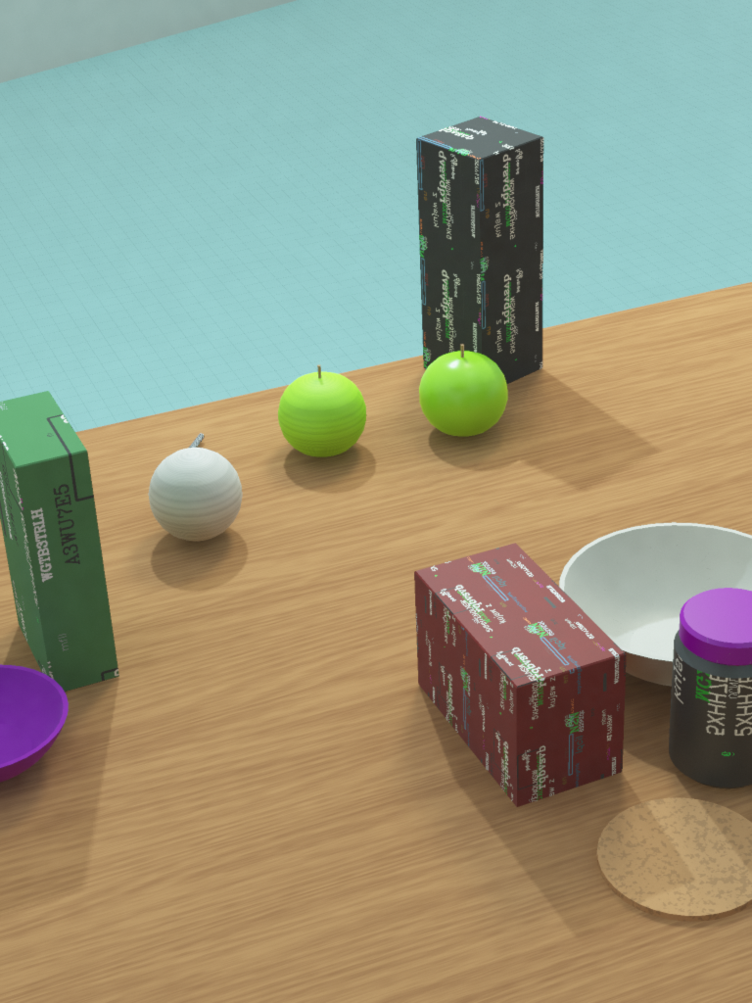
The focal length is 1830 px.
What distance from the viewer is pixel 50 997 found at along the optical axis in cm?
91.7

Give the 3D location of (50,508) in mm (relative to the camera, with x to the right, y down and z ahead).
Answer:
(-191, 4, 1072)

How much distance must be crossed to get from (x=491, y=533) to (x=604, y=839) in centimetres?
32.7

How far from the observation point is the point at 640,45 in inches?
191.52

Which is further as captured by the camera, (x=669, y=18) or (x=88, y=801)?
(x=669, y=18)

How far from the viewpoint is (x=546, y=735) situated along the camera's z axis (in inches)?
39.69

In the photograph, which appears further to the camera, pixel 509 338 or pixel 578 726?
pixel 509 338

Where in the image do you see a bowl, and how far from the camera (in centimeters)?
[653,585], 118.3 centimeters

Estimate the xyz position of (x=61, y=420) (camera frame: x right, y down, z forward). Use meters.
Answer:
(-0.188, -0.048, 1.097)

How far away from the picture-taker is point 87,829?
3.364 feet

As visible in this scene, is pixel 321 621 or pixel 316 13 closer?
pixel 321 621

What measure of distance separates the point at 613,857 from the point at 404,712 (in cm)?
17.7

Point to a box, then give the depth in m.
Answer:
[482,244], 1.386 m

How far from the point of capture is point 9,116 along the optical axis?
4.589 metres

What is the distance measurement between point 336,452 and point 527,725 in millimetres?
410

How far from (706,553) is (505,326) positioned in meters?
0.327

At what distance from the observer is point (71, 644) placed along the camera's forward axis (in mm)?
1122

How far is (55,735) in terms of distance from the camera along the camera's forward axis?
1051mm

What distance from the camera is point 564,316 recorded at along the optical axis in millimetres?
3450
